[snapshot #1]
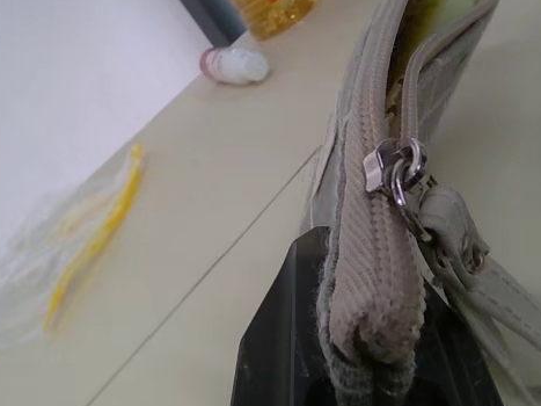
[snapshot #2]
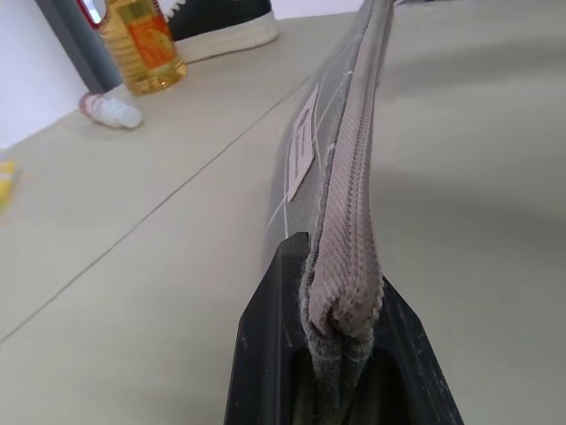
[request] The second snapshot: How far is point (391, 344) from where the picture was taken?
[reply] 5.9 centimeters
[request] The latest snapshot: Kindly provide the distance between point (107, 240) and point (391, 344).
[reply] 25.8 centimeters
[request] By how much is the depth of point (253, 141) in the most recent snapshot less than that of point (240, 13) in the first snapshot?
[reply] 22.8 centimeters
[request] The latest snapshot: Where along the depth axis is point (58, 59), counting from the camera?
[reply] 78.6 centimeters
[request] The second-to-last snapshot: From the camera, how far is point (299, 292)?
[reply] 6.8 centimeters
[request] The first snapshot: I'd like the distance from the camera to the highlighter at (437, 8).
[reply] 12.0 centimeters
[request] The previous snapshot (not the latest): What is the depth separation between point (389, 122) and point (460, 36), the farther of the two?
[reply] 3.4 centimeters
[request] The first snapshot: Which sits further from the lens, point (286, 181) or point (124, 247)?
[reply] point (124, 247)
